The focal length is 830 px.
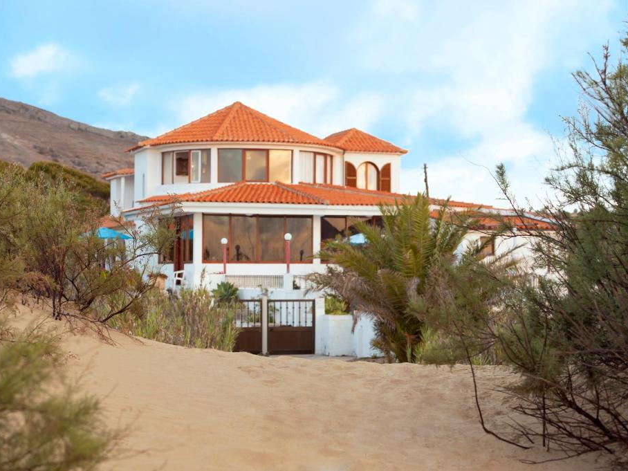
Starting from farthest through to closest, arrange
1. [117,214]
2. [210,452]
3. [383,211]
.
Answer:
[117,214]
[383,211]
[210,452]

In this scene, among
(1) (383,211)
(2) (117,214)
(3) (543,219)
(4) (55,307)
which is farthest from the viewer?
(2) (117,214)

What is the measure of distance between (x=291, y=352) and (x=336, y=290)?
15.6 feet

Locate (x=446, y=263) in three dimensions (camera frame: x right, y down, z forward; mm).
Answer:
(1317, 282, 8291)

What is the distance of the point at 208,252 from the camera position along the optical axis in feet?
104

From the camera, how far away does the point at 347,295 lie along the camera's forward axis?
16622 mm

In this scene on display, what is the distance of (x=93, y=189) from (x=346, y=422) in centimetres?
5644

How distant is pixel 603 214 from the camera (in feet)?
22.1

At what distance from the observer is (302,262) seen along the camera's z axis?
32.0 m

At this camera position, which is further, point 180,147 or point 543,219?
point 180,147

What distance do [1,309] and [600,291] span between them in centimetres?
634

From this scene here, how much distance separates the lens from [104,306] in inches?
508

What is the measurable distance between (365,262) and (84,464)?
42.0 feet

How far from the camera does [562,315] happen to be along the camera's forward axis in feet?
23.9

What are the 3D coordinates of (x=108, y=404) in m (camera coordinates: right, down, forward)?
(-1.85, 1.52, 7.53)

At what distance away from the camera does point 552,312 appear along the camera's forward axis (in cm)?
751

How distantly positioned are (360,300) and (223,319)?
2.75 metres

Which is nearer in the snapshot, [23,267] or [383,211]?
[23,267]

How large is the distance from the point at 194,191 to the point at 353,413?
26883mm

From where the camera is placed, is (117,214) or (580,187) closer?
(580,187)

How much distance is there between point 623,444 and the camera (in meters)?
6.93

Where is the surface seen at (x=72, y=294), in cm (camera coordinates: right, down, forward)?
(-331, 82, 1146)

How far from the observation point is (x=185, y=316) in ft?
50.6
